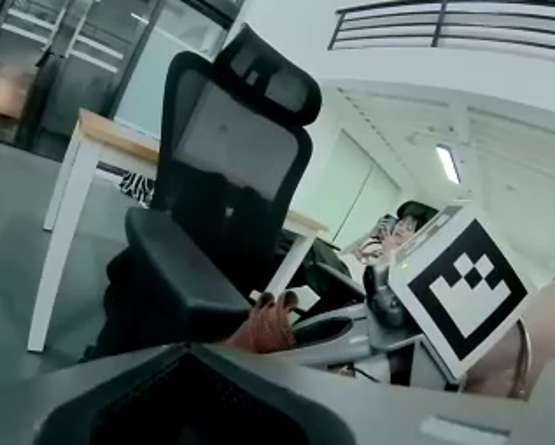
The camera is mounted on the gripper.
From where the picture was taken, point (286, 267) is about 116.3 centimeters away.
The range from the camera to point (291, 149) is 80.8 centimeters.
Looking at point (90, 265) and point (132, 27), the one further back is point (132, 27).
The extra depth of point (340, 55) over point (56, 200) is 211.0 centimeters.
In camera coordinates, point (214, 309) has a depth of 20.5 centimeters.
